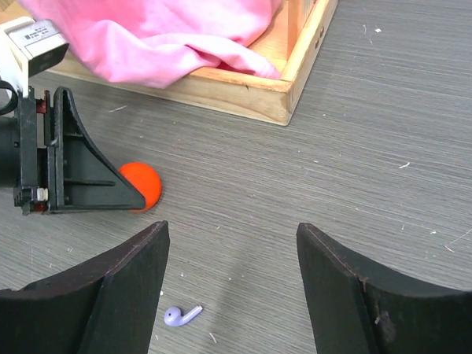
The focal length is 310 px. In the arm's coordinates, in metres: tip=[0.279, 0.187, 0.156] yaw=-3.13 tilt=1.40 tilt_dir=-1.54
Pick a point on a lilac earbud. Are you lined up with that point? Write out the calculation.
Lilac earbud: at (173, 318)
Going straight down, the gripper lands at: (252, 293)
Offset right in the image ≈ -0.066 m
Offset up in the image ≈ -0.021 m
Image right, in the arm's axes = (cos(yaw), sin(yaw)) = (cos(-3.13), sin(-3.13)) = (-1.000, -0.012)
Image up, in the arm's axes = (-sin(yaw), cos(yaw)) = (0.012, -1.000)
Move = offset right × image right + offset up × image up = -0.066 × (-1.000, -0.012) + (-0.021) × (0.012, -1.000) = (0.066, 0.022) m
Goal = tip + move = (0.279, 0.187) + (0.066, 0.022) = (0.345, 0.209) m
Distance to move = √(0.066² + 0.022²) = 0.070 m
Lined up (within 0.02 m)? 0.070 ≥ 0.02, so no
